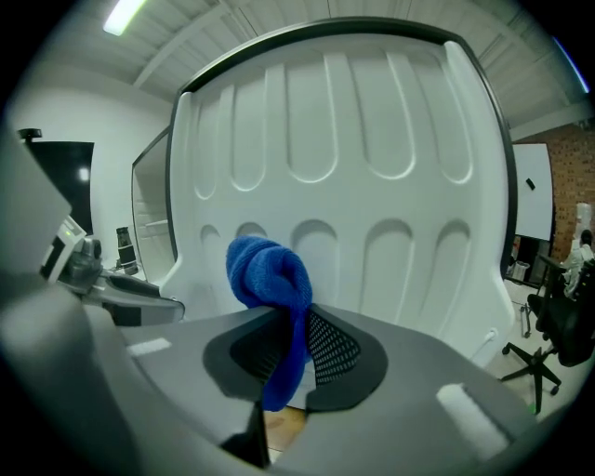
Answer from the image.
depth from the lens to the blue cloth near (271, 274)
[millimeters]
95mm.
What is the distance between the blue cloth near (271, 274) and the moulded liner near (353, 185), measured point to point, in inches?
They're about 3.5in apart.
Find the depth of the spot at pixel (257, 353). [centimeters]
I'd say 6.3cm.
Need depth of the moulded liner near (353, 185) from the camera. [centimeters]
Maybe 9.7cm.
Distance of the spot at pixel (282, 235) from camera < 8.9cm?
no
